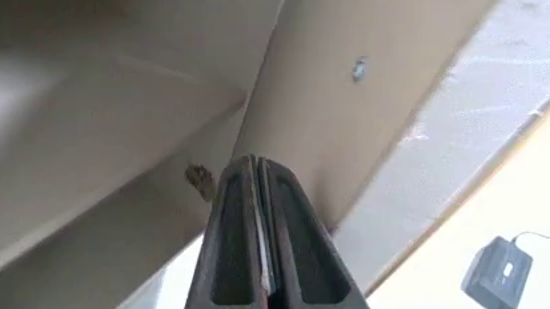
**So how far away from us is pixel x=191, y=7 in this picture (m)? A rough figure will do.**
approximately 0.53 m

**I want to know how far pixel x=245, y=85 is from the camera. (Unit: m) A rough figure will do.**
approximately 0.54 m

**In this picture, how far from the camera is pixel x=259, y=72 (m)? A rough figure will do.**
approximately 0.52 m

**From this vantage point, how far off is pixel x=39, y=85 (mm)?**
approximately 441 mm

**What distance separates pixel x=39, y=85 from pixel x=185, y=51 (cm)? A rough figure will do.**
approximately 19 cm

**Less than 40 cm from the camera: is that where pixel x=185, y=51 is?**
nope

